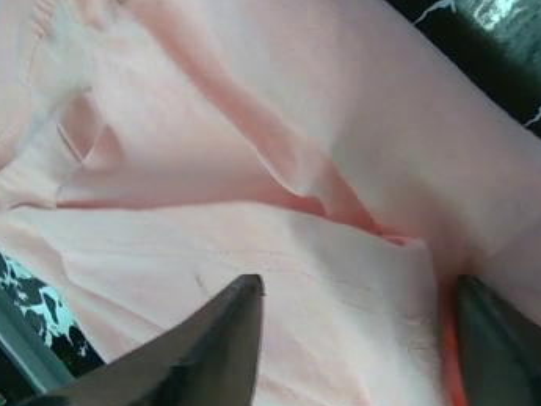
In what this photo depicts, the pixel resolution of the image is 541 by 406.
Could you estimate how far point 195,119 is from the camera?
0.190 metres

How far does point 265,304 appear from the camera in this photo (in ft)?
0.641

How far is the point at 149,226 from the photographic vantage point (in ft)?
0.675

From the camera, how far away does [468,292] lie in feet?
0.397

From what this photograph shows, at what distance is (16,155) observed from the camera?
27.1 cm

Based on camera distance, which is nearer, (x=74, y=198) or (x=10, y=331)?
(x=74, y=198)

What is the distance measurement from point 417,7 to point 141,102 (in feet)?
0.326

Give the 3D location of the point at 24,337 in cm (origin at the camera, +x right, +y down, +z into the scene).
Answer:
(-14.1, 7.8, 38.0)

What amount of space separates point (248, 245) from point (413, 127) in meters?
0.070

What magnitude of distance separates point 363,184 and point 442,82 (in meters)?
0.030

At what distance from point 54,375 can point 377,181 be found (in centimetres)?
29.4

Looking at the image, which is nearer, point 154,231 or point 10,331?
point 154,231

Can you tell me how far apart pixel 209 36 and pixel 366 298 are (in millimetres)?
78

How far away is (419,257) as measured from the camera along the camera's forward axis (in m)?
0.136

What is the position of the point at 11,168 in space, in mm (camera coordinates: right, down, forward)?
(-106, -14, 274)

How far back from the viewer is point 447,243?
5.38 inches

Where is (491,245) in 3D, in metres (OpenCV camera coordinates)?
(0.049, 0.009, 0.132)

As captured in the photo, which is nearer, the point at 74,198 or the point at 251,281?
the point at 251,281

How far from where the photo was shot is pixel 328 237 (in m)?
0.155

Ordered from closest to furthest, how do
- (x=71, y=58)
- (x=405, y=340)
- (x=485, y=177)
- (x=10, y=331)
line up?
(x=485, y=177) < (x=405, y=340) < (x=71, y=58) < (x=10, y=331)

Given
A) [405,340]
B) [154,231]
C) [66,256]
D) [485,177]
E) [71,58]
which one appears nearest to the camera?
[485,177]

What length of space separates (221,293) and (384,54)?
0.062 meters

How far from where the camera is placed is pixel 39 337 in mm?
351
